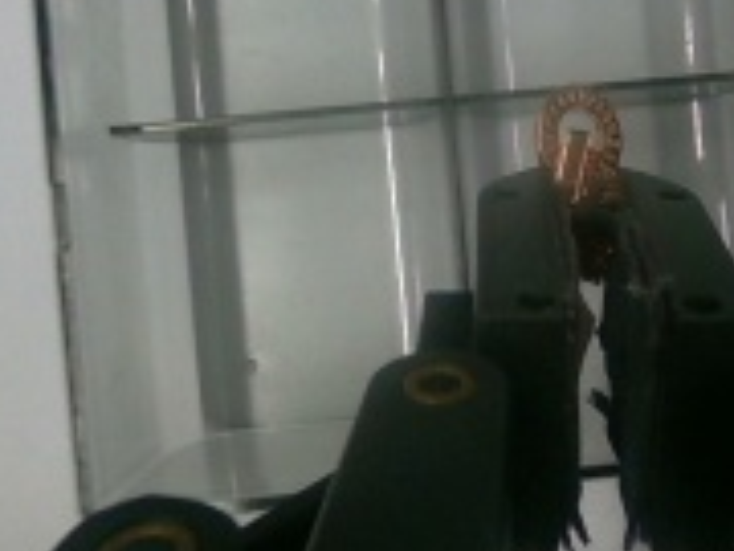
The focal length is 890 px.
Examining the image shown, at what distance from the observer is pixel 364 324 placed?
0.181m

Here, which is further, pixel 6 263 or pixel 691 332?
pixel 6 263

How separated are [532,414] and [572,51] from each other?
11.8 cm

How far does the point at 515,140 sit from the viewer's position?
174 mm

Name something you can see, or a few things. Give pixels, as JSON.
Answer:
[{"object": "small copper-wound coil ring", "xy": [577, 140]}]

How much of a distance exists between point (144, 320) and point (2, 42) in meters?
0.063

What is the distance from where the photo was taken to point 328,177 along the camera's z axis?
17.9 centimetres

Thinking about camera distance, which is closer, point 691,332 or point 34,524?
point 691,332

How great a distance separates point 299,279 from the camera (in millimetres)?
181

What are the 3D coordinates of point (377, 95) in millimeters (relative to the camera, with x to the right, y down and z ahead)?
(2, -36, 176)

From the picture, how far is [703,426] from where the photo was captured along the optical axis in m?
0.070

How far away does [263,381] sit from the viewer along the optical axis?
0.184 meters

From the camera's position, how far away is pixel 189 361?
185mm

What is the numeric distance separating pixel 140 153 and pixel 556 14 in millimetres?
86

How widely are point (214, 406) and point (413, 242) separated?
5.2cm

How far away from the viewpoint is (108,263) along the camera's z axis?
17.4 centimetres

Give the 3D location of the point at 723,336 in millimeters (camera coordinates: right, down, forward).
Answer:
(29, 5, 68)
